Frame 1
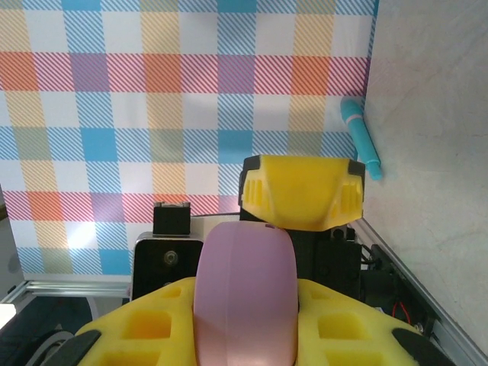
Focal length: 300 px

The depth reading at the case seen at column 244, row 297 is 73 mm.
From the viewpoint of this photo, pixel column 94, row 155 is 776 mm away.
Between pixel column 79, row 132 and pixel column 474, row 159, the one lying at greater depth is pixel column 79, row 132.
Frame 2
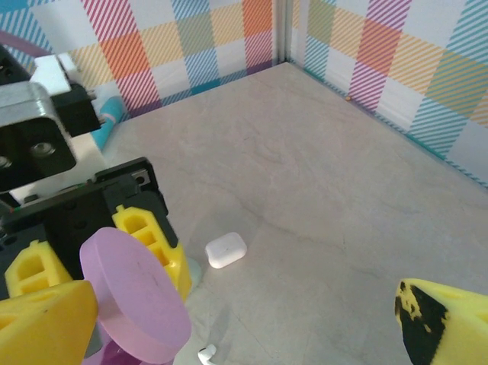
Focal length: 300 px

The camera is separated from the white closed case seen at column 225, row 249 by 439 mm.
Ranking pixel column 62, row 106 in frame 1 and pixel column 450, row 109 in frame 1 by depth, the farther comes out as pixel column 62, row 106 in frame 1.
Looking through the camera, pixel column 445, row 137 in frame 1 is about 401 mm away.
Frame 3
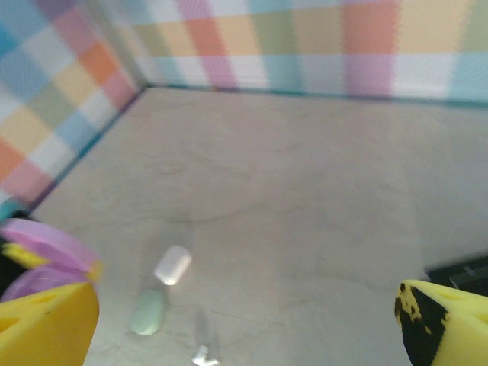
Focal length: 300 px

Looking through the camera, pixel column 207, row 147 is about 630 mm away.
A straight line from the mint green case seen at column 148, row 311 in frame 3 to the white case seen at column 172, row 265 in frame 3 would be 72 mm long.
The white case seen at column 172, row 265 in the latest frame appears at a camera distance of 456 mm.
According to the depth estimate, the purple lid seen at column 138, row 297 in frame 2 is 108 mm from the camera.
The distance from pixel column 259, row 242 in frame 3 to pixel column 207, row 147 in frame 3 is 258 mm.
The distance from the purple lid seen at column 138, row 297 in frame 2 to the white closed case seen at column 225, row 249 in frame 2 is 335 mm.
